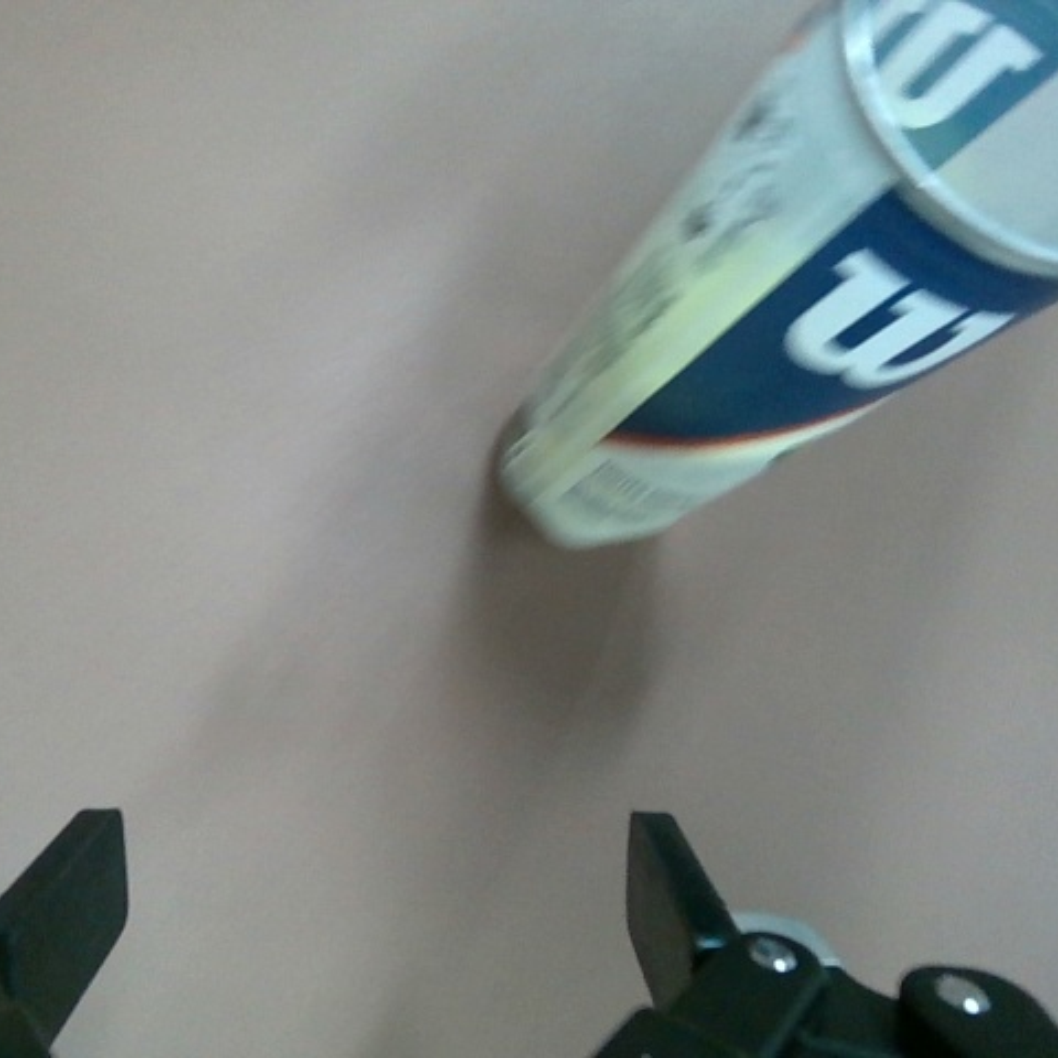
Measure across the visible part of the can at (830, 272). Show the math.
Actual size ≈ 7.5 cm
Opposite edges: (738, 109), (898, 391)
Size in pixels = √((898 − 738)² + (391 − 109)²) = 324 px
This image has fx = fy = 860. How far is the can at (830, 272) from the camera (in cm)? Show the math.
Depth = focal length × actual size ÷ size in pixels = 860 × 7.5 ÷ 324 = 19.9 cm
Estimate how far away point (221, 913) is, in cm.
27.2
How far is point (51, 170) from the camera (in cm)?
32.4
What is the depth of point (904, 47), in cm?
17.3
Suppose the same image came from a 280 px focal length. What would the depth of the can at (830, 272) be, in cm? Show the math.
Depth = focal length × actual size ÷ size in pixels = 280 × 7.5 ÷ 324 = 6.5 cm
